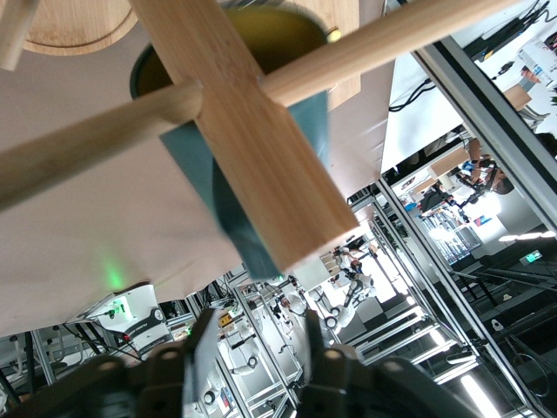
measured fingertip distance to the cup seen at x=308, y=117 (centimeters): 11.4
